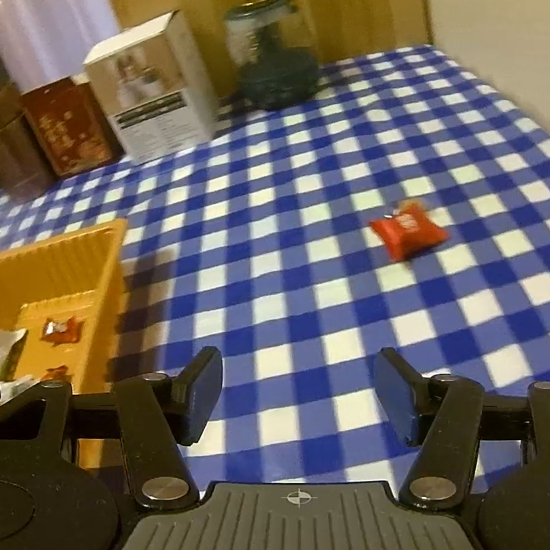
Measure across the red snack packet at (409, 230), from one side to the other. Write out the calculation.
Actual size: about 4.1 cm
Opposite edges: (397, 209), (421, 250)
Size in pixels = sqrt((421 - 397)^2 + (250 - 209)^2) = 48 px
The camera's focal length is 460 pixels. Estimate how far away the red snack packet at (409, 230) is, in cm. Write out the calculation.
Distance from the camera = focal length * actual size / size in pixels = 460 * 4.1 / 48 = 39.3 cm
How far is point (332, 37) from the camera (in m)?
0.72
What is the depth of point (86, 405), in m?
0.08
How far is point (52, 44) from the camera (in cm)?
136.4
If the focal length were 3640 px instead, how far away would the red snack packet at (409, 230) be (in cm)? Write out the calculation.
Distance from the camera = focal length * actual size / size in pixels = 3640 * 4.1 / 48 = 310.9 cm
